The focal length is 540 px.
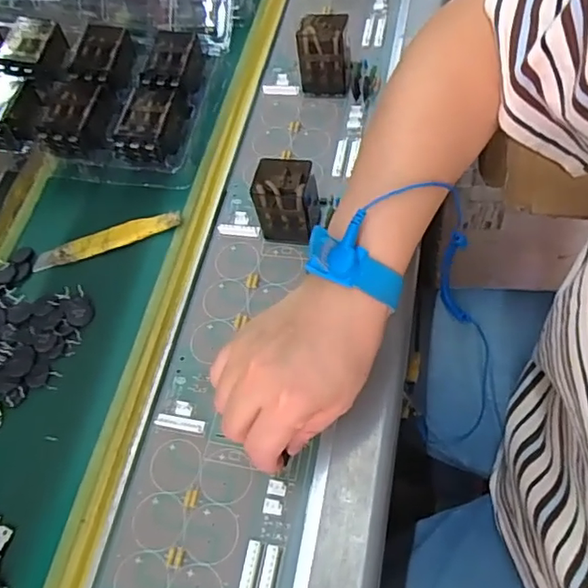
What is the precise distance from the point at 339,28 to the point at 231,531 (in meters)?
0.423

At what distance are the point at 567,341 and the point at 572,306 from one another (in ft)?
0.062

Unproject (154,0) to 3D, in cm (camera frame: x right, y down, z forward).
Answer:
(-14.2, -29.9, 54.5)

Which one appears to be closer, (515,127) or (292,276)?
(515,127)

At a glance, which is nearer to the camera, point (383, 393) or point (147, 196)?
point (383, 393)

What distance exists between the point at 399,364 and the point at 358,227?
108 mm

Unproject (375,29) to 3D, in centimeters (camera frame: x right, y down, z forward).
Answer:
(8.1, -26.3, 53.2)

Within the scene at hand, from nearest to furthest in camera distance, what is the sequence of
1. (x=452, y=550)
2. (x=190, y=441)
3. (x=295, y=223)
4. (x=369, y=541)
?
(x=369, y=541), (x=190, y=441), (x=295, y=223), (x=452, y=550)

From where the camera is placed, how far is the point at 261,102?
51.8cm

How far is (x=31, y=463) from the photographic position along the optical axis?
0.378m

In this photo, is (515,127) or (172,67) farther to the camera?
(172,67)

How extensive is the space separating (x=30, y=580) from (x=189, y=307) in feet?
0.688

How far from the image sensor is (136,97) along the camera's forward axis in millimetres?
472

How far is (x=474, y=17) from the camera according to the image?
324mm

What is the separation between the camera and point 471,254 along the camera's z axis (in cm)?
90.7

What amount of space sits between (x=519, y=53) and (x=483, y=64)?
0.027 metres

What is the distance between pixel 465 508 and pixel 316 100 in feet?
1.350

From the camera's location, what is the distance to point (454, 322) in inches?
20.93

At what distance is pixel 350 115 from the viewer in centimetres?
48.6

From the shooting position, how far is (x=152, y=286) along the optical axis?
0.432m

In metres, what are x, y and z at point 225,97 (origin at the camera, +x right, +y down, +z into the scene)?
(-0.065, -0.186, 0.508)

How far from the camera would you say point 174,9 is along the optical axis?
54.7 cm

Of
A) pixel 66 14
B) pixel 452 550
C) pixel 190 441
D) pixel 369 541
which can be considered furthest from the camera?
pixel 66 14
